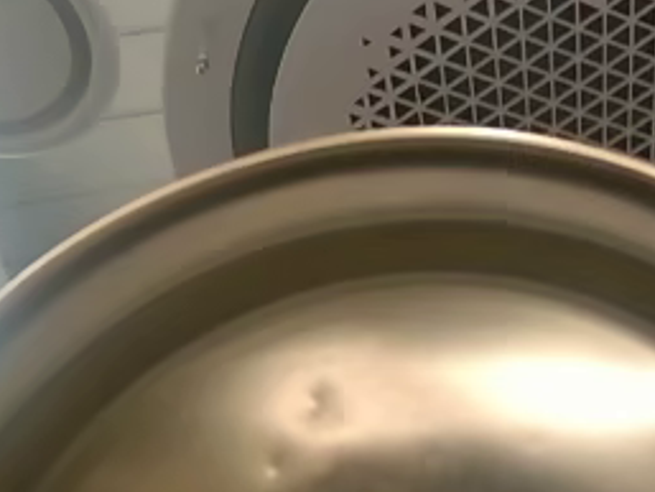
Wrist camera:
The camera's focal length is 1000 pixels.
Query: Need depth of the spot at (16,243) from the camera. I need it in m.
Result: It's 2.337 m away.
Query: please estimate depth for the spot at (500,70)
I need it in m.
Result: It's 1.075 m away.
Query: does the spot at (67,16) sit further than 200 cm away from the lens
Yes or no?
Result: no
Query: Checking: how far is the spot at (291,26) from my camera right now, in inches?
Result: Estimated at 42.5 in.
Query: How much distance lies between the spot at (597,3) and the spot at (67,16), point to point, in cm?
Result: approx 57.5 cm
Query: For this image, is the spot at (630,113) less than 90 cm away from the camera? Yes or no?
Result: no
